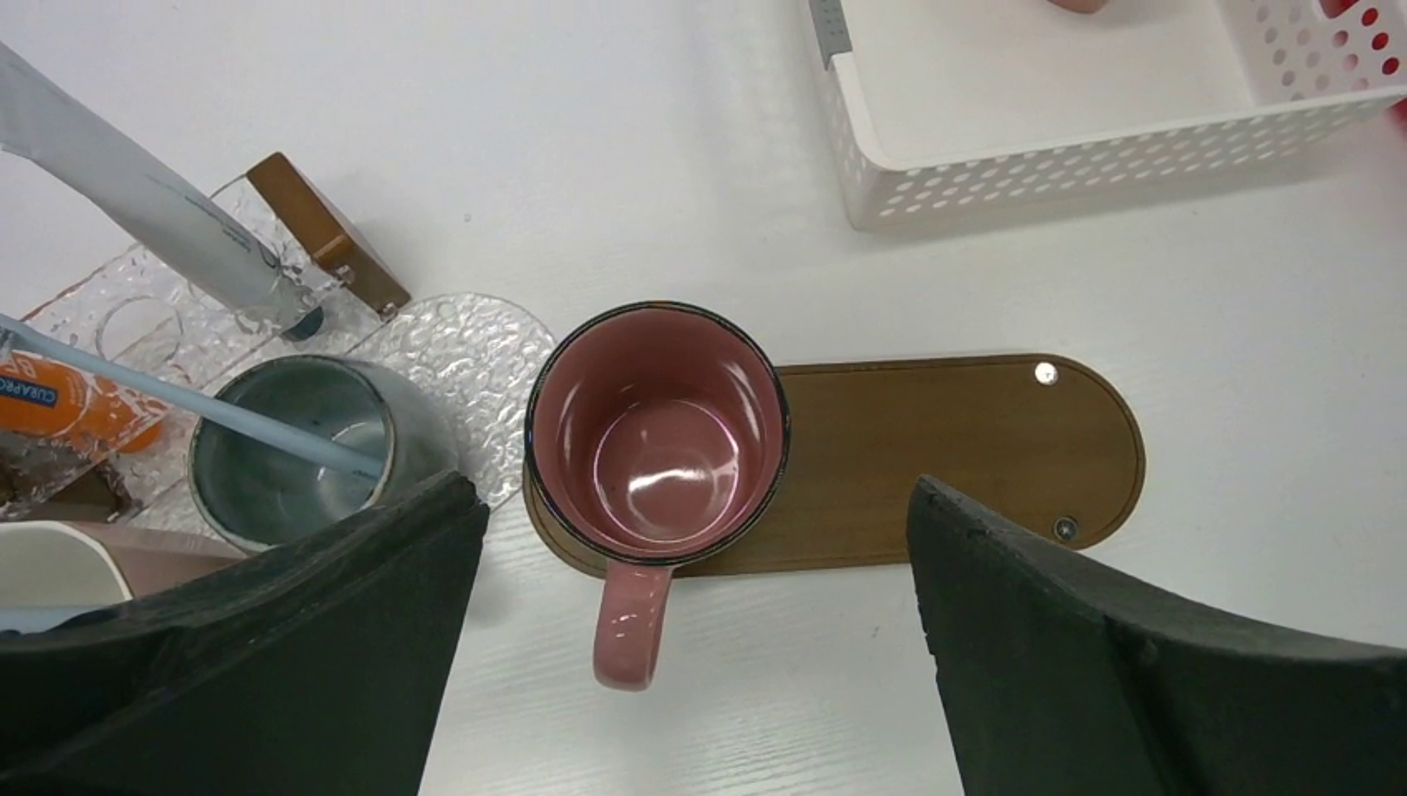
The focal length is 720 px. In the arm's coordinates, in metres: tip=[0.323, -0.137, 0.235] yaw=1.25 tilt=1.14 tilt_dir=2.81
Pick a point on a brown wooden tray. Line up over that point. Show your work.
Brown wooden tray: pixel (1032, 443)
Going straight down, the gripper lands at: (692, 546)
Error right in the image ~ 0.170 m
Error up in the image ~ 0.051 m
Image right, in the arm's axes = (cos(yaw), sin(yaw)) = (cos(1.25), sin(1.25)) = (0.315, 0.949)
Image up, in the arm's axes = (-sin(yaw), cos(yaw)) = (-0.949, 0.315)
Move = error right * image right + error up * image up = 0.170 * (0.315, 0.949) + 0.051 * (-0.949, 0.315) = (0.005, 0.177) m
Goal = tip + move = (0.323, -0.137) + (0.005, 0.177) = (0.328, 0.040) m
Distance to move = sqrt(0.005**2 + 0.177**2) = 0.177 m
Lined up to begin with (within 0.02 m)? 0.177 >= 0.02, so no
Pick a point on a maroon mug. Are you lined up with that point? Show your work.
Maroon mug: pixel (657, 405)
Going straight down, the gripper lands at: (692, 546)
Error right in the image ~ -0.018 m
Error up in the image ~ 0.066 m
Image right, in the arm's axes = (cos(yaw), sin(yaw)) = (cos(1.25), sin(1.25)) = (0.315, 0.949)
Image up, in the arm's axes = (-sin(yaw), cos(yaw)) = (-0.949, 0.315)
Move = error right * image right + error up * image up = -0.018 * (0.315, 0.949) + 0.066 * (-0.949, 0.315) = (-0.068, 0.004) m
Goal = tip + move = (0.323, -0.137) + (-0.068, 0.004) = (0.255, -0.133) m
Distance to move = sqrt((-0.068)**2 + 0.004**2) = 0.068 m
Lined up (within 0.02 m)? 0.068 >= 0.02, so no
